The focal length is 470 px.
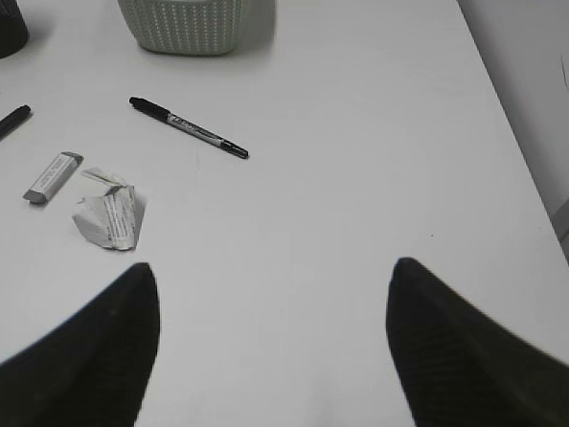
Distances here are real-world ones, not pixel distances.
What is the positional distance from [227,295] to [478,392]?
0.299 m

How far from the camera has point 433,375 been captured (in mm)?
96

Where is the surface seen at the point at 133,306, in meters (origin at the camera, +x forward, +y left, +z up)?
(0.100, 0.032, -0.020)

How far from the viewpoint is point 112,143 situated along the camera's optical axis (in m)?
0.448

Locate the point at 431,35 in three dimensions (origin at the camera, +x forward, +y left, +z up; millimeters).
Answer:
(586, -184, 222)

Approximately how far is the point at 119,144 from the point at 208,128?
86 millimetres

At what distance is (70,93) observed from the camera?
1.589 feet

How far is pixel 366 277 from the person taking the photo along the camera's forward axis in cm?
38.1

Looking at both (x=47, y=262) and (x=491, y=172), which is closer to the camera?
(x=47, y=262)

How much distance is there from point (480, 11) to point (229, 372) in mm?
569

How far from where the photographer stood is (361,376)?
0.336 meters

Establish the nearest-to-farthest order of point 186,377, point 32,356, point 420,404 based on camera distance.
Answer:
point 32,356 < point 420,404 < point 186,377

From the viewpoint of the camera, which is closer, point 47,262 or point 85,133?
point 47,262

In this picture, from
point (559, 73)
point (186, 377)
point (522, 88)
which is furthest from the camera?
point (522, 88)

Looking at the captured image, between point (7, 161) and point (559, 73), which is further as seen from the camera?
point (559, 73)

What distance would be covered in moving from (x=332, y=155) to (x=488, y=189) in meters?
0.148

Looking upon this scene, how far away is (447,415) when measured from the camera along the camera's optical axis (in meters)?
0.089

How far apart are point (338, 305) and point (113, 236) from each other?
188 millimetres

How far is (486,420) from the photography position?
0.074 metres

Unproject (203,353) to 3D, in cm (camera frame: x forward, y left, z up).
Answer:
(33.7, 5.7, -9.9)

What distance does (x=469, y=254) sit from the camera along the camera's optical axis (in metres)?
0.401

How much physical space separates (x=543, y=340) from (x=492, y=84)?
0.335 metres

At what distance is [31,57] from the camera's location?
513 mm
